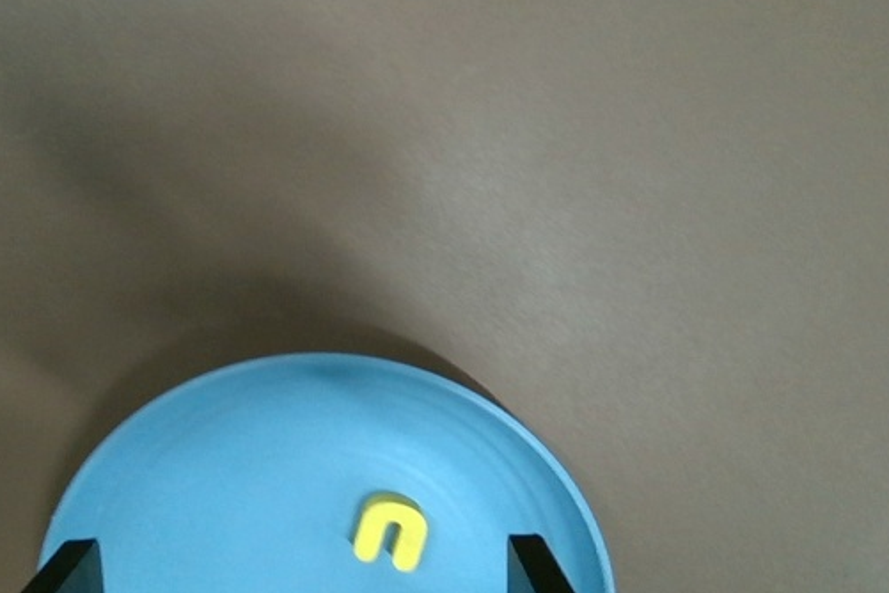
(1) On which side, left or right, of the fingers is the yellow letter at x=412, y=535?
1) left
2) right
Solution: 2
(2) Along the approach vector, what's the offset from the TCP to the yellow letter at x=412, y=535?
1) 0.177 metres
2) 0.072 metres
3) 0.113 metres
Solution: 2
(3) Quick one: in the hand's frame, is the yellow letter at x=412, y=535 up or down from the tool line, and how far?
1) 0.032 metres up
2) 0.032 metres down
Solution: 2
